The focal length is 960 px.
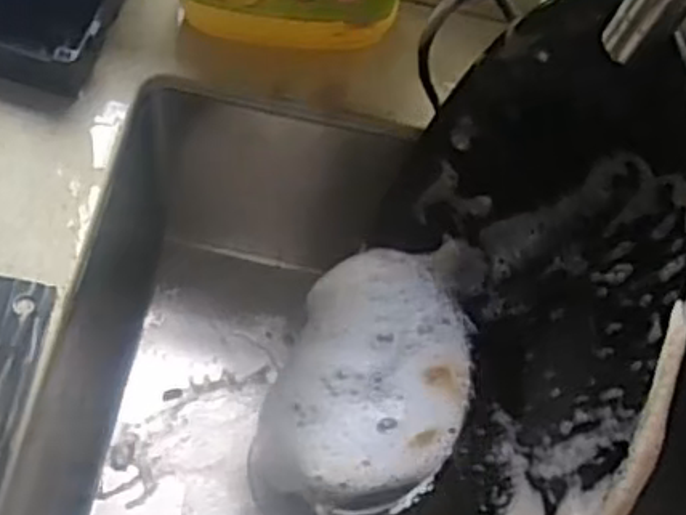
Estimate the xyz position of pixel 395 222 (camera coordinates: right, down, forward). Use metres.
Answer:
(0.035, -0.025, 0.665)

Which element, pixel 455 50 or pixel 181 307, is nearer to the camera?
pixel 455 50

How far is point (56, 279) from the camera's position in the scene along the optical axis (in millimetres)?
564

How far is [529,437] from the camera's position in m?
0.582

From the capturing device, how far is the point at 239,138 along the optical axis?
842 millimetres

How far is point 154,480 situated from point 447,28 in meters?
0.402

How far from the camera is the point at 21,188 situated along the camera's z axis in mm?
591

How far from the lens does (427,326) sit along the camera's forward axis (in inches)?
25.08

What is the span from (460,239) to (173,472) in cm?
29.3

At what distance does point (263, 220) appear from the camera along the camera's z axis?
0.845m

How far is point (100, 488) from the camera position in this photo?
72.3cm

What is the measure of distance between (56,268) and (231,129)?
0.309 meters

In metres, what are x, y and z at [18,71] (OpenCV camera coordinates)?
(-0.217, -0.124, 0.620)

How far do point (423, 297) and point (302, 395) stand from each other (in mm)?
104

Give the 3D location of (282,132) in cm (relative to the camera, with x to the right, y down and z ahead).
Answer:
(-5.3, -10.9, 82.7)

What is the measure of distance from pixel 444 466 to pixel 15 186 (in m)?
0.321

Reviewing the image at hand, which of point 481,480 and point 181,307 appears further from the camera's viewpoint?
point 181,307

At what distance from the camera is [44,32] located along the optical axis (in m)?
0.621

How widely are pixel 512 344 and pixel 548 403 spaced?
0.171ft

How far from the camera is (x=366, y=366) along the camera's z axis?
631 millimetres
